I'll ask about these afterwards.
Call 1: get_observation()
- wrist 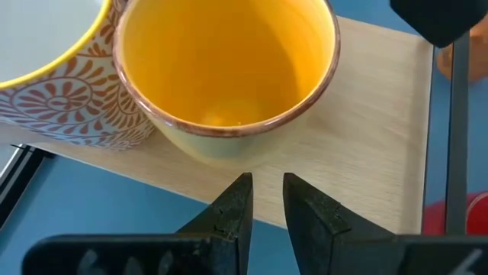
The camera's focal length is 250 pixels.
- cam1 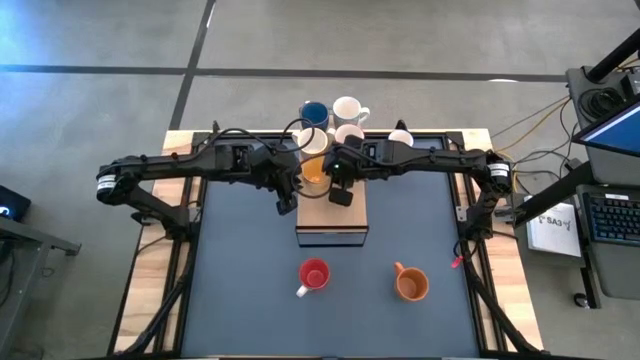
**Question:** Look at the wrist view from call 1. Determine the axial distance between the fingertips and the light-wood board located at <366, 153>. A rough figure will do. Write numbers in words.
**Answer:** seven centimetres

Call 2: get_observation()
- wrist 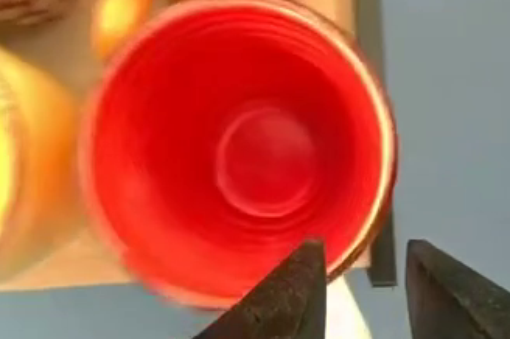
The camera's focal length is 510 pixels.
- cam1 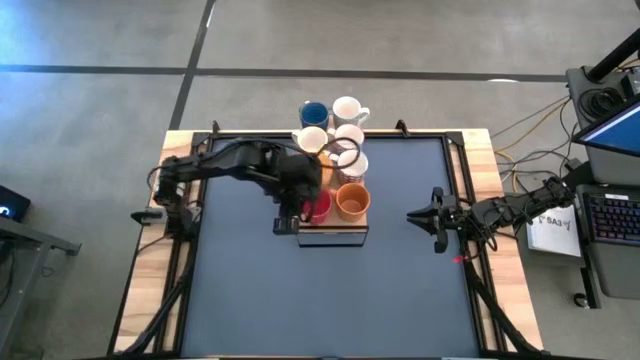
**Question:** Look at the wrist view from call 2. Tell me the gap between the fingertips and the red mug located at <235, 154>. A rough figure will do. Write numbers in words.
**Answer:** nine centimetres

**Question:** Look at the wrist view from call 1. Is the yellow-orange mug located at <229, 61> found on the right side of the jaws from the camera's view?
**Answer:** no

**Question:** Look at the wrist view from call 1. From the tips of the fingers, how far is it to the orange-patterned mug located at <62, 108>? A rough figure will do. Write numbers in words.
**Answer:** nine centimetres

